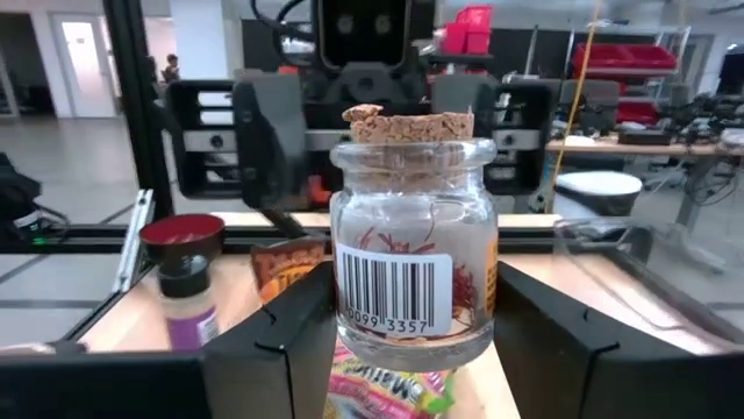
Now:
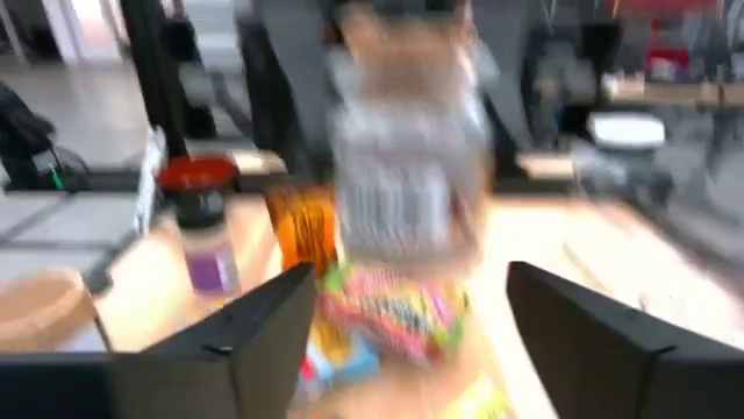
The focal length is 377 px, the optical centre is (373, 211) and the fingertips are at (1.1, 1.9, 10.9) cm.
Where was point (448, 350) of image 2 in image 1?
[436, 413]
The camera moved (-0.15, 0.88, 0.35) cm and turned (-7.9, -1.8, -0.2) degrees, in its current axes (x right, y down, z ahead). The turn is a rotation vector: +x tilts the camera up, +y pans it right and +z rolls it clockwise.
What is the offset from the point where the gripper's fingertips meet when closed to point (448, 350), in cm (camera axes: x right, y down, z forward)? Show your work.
Match in image 1: (436, 413)
Lens distortion: small
With the camera's turn undone = (436, 413) rotated by (7.9, 1.8, 0.2) degrees = (443, 351)
Parallax in x = 443 − 448 = -5 px, too small to triangulate
Estimated depth ≈ 31.3 cm
Right of the camera = (x − centre x) × depth ÷ focal length = (448 − 373) × 31.3 ÷ 377 = 6.2 cm
Down from the camera = (y − centre y) × depth ÷ focal length = (350 − 211) × 31.3 ÷ 377 = 11.5 cm
From the fingertips = (right, down, depth) − fingertips = (6.2, 11.5, 31.3) − (1.1, 1.9, 10.9) = (5.1, 9.6, 20.4) cm
Between the fingers? no
